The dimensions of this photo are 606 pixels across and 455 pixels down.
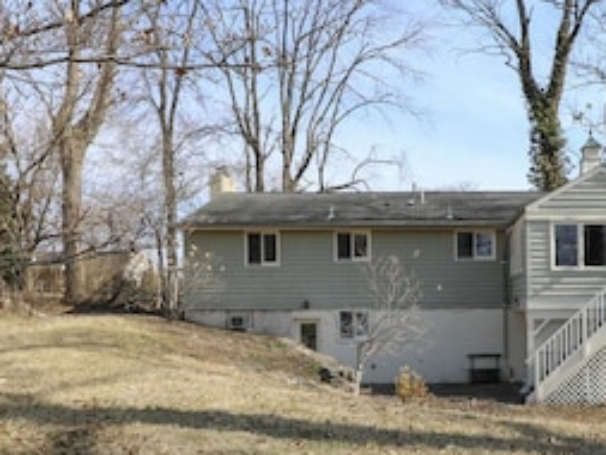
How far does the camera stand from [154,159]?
2755cm

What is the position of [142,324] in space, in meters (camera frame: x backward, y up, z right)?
(-18.08, -2.33, -3.59)

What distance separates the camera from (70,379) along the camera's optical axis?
8.84 meters

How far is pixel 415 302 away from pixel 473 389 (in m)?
2.88

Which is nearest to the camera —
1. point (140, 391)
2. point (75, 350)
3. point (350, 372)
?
point (140, 391)

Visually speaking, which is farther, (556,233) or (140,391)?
(556,233)

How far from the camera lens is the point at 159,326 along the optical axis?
715 inches

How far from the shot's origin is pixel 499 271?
65.1 feet

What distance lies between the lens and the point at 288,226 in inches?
805

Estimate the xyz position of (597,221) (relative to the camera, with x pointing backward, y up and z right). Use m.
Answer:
(-16.12, 0.16, 6.71)

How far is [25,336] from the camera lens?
13613 millimetres

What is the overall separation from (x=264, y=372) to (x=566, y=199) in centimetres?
801

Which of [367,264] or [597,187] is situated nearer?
[597,187]

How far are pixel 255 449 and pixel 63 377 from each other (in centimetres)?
404

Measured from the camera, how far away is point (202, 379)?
912cm

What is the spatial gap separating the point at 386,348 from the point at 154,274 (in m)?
7.72

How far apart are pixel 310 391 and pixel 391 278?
958cm

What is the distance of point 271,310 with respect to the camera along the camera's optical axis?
20.5 m

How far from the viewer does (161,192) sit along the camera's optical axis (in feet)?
82.0

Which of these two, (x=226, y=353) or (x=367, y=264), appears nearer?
(x=226, y=353)

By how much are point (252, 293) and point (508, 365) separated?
723cm

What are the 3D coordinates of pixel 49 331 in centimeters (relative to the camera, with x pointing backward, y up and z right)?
(-1479, -202, -458)

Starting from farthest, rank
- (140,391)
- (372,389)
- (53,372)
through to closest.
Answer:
(372,389), (53,372), (140,391)
